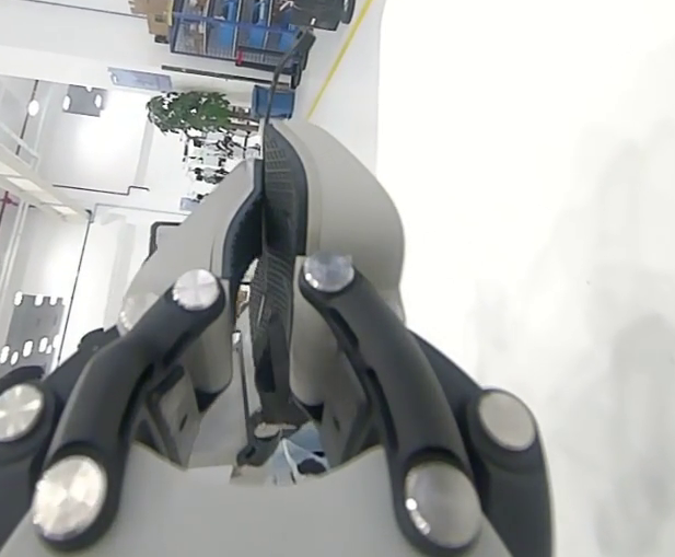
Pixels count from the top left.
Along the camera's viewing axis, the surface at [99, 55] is 425 cm out.
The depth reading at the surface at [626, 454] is 24 cm.
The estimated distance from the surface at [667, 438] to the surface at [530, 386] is 8 cm.
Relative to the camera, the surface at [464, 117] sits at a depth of 37 cm.
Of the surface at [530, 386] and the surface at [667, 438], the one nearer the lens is the surface at [667, 438].
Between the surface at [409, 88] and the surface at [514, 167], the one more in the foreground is the surface at [514, 167].
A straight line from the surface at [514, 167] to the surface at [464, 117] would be 8 cm long.
